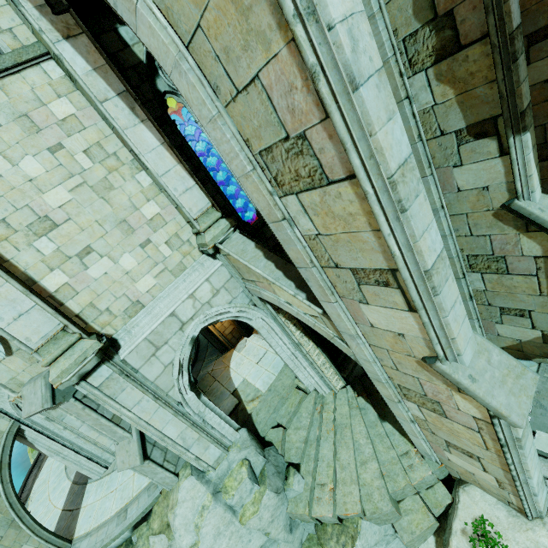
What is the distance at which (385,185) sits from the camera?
2795 mm

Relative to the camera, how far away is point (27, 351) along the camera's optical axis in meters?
5.14

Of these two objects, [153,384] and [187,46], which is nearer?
[187,46]

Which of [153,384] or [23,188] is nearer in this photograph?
[23,188]

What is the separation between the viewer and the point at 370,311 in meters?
4.50

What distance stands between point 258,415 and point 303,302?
6.13m

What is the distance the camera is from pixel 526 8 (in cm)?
765

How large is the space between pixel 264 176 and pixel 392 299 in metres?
2.49

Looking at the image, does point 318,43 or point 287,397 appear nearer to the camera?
point 318,43

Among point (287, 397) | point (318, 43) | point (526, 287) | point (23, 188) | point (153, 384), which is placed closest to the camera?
point (318, 43)

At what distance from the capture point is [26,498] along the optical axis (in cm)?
1424

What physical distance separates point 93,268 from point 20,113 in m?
3.20

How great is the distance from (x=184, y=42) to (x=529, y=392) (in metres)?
6.51

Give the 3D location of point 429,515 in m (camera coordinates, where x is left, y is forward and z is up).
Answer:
(-4.13, 7.28, -6.40)

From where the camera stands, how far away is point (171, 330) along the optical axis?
680 centimetres

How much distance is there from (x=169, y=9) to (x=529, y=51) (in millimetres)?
10862

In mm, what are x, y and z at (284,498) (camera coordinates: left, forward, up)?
(-304, 7793, -6393)

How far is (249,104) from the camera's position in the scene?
308cm

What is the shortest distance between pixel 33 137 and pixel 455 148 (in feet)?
28.4

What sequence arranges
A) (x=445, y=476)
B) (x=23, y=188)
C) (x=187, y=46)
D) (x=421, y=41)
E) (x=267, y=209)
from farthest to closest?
(x=445, y=476) → (x=23, y=188) → (x=421, y=41) → (x=267, y=209) → (x=187, y=46)

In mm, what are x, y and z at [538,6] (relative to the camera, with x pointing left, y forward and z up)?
(-7223, 7492, 7317)

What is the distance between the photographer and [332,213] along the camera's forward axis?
11.3 feet

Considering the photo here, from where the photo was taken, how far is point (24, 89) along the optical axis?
5285 millimetres
